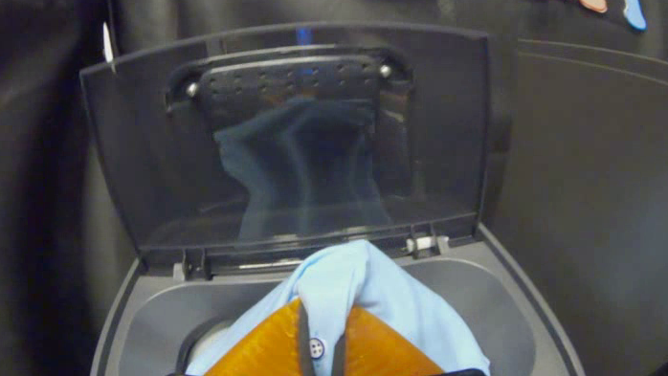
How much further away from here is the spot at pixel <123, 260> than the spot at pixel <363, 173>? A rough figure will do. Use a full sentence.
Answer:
Measured from the camera, the spot at pixel <123, 260> sits behind the spot at pixel <363, 173> by 4 inches.
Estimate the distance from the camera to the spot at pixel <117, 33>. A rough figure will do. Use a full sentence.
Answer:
Measured from the camera, the spot at pixel <117, 33> is 13 inches away.
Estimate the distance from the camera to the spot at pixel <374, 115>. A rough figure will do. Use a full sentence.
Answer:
The spot at pixel <374, 115> has a depth from the camera of 9 inches.
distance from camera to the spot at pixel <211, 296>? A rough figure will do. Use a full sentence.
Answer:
The spot at pixel <211, 296> appears at a camera distance of 10 inches.
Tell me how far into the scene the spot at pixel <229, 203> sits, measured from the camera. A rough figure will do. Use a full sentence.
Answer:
The spot at pixel <229, 203> appears at a camera distance of 10 inches.
